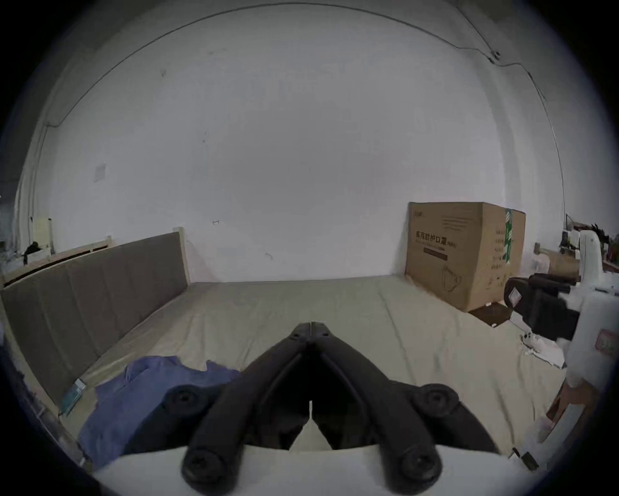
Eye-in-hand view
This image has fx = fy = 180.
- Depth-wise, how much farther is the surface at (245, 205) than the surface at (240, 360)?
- Relative to the surface at (240, 360), the surface at (245, 205) is further back by 573 millimeters.
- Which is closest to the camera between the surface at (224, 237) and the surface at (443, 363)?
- Looking at the surface at (224, 237) and the surface at (443, 363), what sits nearer the lens is the surface at (443, 363).
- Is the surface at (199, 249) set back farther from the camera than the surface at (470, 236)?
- Yes
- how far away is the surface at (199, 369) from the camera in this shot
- The range from the camera to the surface at (199, 369) is 392 millimeters.
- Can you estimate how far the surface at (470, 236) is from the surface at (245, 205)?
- The estimated distance from the surface at (470, 236) to the surface at (245, 205) is 1188 millimeters.
